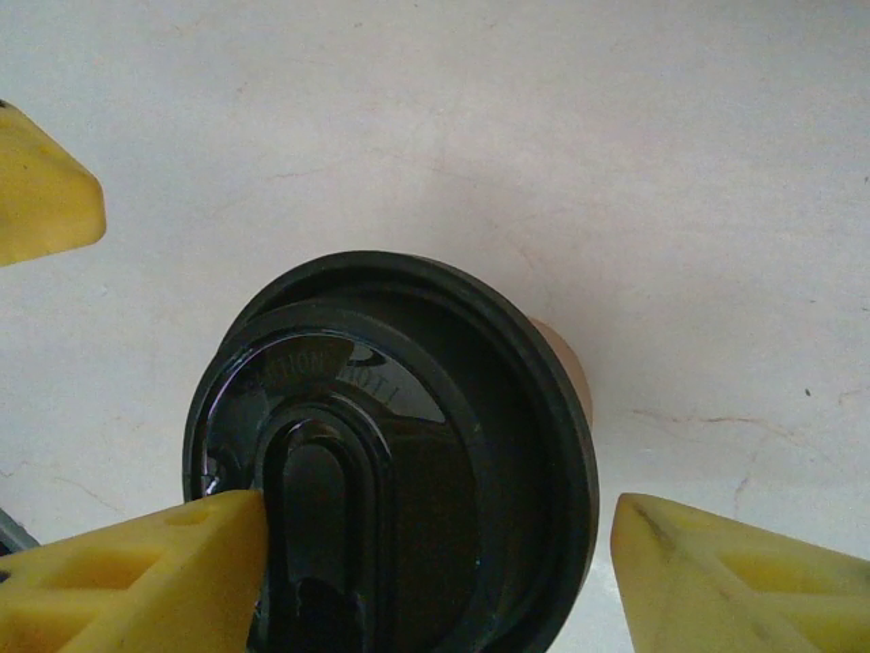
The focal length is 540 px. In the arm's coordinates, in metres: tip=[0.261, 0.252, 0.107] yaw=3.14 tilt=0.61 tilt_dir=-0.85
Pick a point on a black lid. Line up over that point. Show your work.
Black lid: pixel (403, 418)
Spot straight below the gripper: (439, 517)
Gap right in the image: about -0.003 m
Gap up in the image: about 0.018 m
Image right, in the arm's axes = (cos(yaw), sin(yaw)) = (cos(3.14), sin(3.14)) = (-1.000, 0.002)
Image up, in the arm's axes = (-sin(yaw), cos(yaw)) = (-0.002, -1.000)
Move = gap right * image right + gap up * image up = -0.003 * (-1.000, 0.002) + 0.018 * (-0.002, -1.000) = (0.003, -0.018) m
Goal = tip + move = (0.261, 0.252) + (0.003, -0.018) = (0.264, 0.234) m
Distance to move = sqrt(0.003^2 + (-0.018)^2) = 0.018 m
Lined up before moving (within 0.02 m)? 0.018 < 0.02, so yes
